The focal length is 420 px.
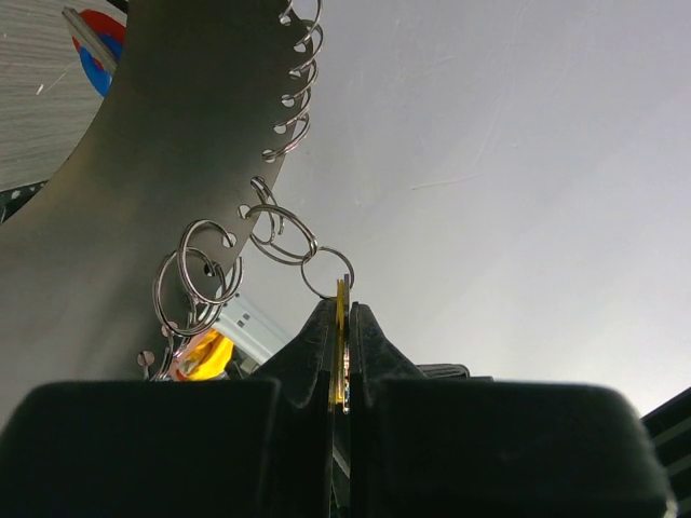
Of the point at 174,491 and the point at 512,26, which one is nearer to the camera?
the point at 174,491

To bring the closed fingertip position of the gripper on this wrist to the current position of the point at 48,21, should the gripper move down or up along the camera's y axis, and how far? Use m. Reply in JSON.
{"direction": "up", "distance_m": 0.171}

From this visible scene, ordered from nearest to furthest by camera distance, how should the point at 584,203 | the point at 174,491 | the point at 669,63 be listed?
the point at 174,491, the point at 669,63, the point at 584,203

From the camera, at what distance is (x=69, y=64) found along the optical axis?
12.17 inches

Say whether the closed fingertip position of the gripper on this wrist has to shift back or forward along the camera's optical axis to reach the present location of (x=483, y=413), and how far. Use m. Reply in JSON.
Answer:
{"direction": "back", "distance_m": 0.116}

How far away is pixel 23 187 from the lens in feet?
1.166

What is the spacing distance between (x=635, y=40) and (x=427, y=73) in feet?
0.907

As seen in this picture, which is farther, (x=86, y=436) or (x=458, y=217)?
(x=458, y=217)

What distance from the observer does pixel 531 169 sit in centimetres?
65.5

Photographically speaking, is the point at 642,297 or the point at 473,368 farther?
the point at 473,368

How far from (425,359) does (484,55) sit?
21.53 inches

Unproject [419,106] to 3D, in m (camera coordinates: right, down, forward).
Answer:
(0.113, -0.236, 0.646)

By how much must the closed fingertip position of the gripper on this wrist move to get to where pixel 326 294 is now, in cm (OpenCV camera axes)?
(-3.5, 4.7, 67.0)

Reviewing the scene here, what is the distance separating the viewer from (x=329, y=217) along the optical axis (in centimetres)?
74.9

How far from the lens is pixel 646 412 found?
2.613 feet

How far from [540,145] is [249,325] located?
1.637 ft

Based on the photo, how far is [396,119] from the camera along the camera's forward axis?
66.0 centimetres

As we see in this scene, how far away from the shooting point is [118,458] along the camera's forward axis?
0.031 meters

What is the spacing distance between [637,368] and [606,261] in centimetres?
22.9

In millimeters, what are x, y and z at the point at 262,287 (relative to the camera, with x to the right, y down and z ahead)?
(-164, 53, 841)

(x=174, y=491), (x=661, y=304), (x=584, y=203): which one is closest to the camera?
(x=174, y=491)

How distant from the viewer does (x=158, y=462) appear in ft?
0.102

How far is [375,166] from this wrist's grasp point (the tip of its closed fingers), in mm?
576

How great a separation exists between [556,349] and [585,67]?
476 millimetres

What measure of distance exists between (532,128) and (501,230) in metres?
0.166

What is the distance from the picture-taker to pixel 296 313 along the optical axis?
0.855 metres

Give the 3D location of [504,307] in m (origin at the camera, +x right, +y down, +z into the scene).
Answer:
(0.286, 0.083, 0.760)
